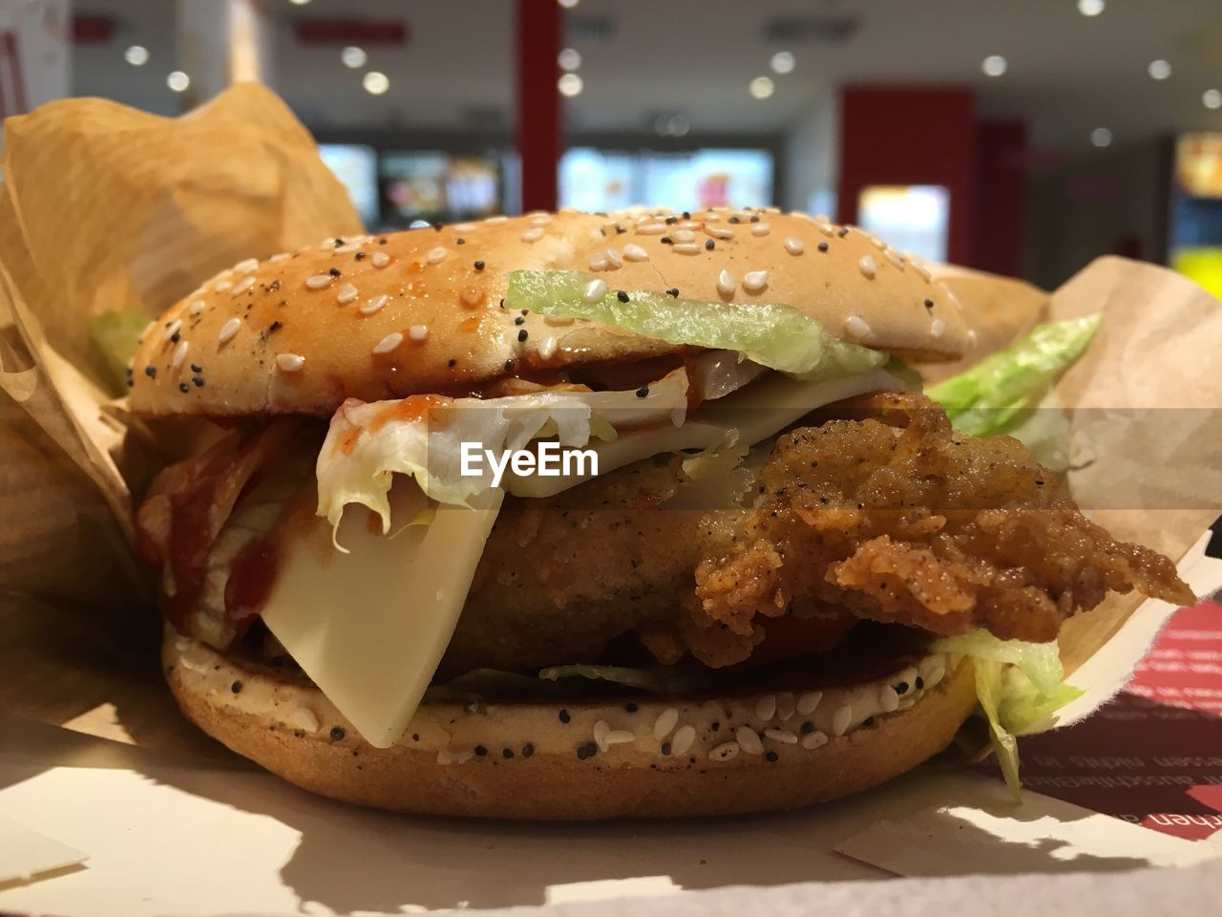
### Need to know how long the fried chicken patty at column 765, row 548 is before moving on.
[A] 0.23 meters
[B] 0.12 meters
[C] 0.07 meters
[B] 0.12 meters

